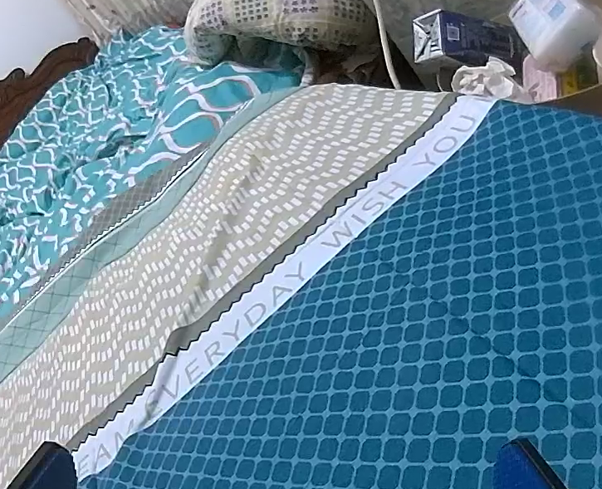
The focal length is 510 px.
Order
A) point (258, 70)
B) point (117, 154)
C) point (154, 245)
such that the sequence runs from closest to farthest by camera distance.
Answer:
point (154, 245), point (258, 70), point (117, 154)

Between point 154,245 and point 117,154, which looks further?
point 117,154

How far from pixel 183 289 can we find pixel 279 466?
0.757 feet

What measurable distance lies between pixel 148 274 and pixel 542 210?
0.38 m

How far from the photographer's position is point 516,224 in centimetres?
25.6

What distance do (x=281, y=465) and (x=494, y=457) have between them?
10.4cm

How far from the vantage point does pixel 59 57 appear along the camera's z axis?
225.0 cm

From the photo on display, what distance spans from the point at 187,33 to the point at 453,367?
2.769ft

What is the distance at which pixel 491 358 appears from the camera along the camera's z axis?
207 mm

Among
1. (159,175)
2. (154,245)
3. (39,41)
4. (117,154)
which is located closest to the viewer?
(154,245)

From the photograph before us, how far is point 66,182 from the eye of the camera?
1.36 meters

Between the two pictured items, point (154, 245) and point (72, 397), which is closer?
point (72, 397)

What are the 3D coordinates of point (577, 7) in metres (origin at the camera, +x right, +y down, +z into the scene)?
(0.209, -0.187, 0.320)

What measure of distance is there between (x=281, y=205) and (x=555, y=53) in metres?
0.26

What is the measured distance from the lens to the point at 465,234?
0.895 ft

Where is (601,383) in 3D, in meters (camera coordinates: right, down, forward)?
(0.117, 0.050, 0.168)

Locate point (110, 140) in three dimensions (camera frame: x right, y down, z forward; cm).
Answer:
(-48.9, -28.0, 125.6)

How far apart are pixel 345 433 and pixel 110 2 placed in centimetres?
246.8

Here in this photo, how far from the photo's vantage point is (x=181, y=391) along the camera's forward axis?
1.042 feet

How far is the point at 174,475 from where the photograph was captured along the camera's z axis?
0.26 m

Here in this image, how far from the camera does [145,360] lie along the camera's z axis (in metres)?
0.37

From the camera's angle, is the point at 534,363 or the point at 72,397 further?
the point at 72,397

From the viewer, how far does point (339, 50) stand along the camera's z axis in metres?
0.81
